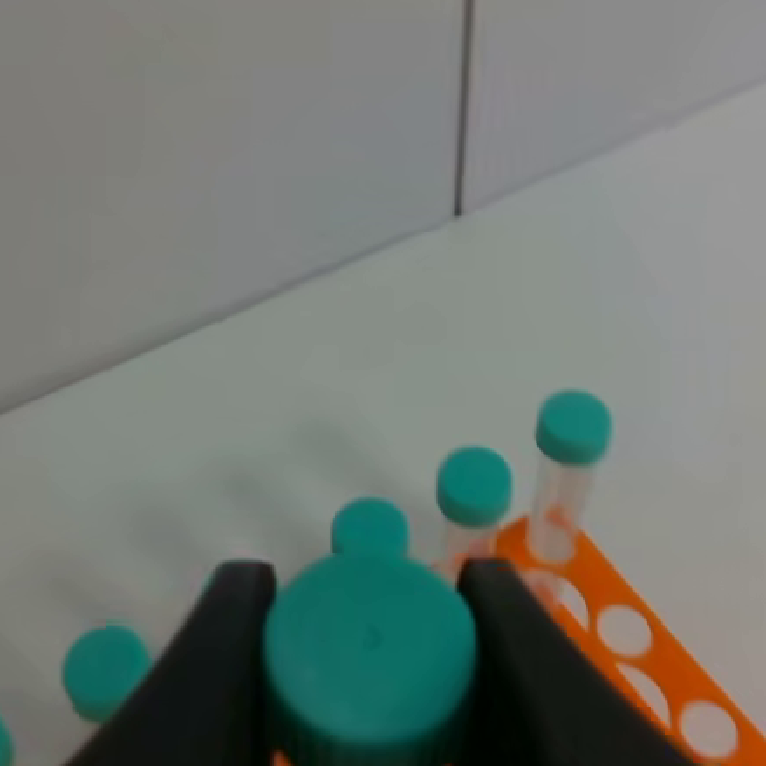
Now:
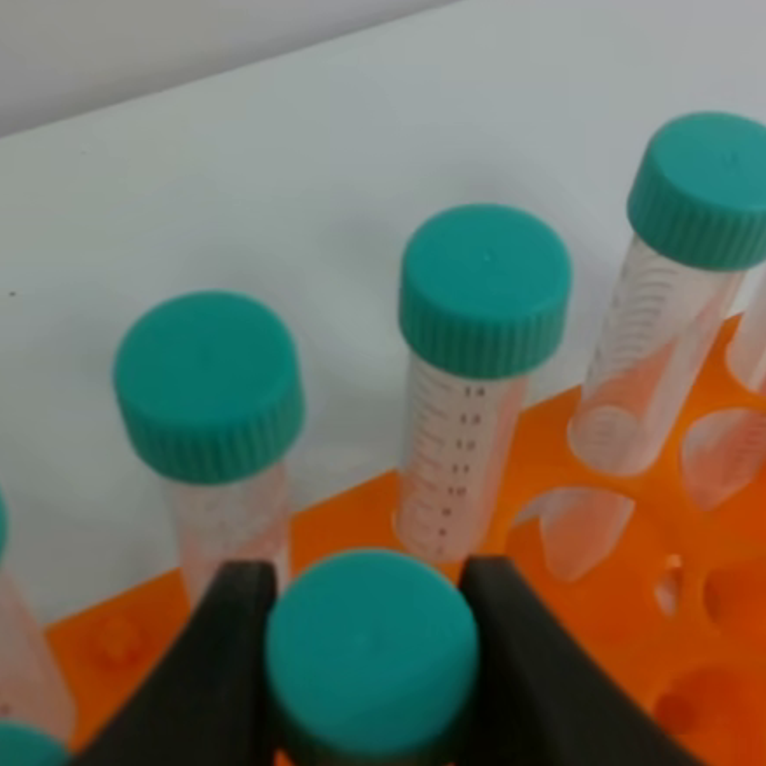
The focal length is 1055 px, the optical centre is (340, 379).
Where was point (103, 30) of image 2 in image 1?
[0, 333]
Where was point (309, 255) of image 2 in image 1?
[160, 502]
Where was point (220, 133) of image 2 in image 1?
[93, 403]
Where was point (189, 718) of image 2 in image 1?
on the gripper
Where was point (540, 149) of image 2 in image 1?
[332, 399]
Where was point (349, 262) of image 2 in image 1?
[189, 505]
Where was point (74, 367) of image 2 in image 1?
out of view
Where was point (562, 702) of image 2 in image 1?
on the gripper
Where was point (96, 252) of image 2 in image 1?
[0, 512]
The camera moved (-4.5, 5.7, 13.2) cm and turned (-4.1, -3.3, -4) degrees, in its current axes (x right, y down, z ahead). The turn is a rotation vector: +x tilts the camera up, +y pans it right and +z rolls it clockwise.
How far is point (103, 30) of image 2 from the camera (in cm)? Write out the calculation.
Same point in image 1: (0, 333)
Lens distortion: small
Corrected for the turn = (0, 333) rotated by (4.1, 3.3, 4) degrees = (71, 237)
Shift in y = 237 − 30 = 207 px
Pixels from centre = 237 − 379 = -142 px
Depth = (focal length × move down − pixels from centre × move ahead) ÷ shift = (1055 × 5.7 − (-142) × 13.2) ÷ 207 = (6013.5 − (-1874.4)) ÷ 207 = 7887.9 ÷ 207 = 38.1 cm
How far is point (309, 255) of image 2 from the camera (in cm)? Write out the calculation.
Same point in image 1: (160, 502)
Lens distortion: small
Corrected for the turn = (160, 502) rotated by (4.1, 3.3, 4) degrees = (217, 415)
Shift in y = 415 − 255 = 160 px
Pixels from centre = 415 − 379 = 36 px
Depth = (focal length × move down − pixels from centre × move ahead) ÷ shift = (1055 × 5.7 − 36 × 13.2) ÷ 160 = (6013.5 − 475.2) ÷ 160 = 5538.3 ÷ 160 = 34.6 cm
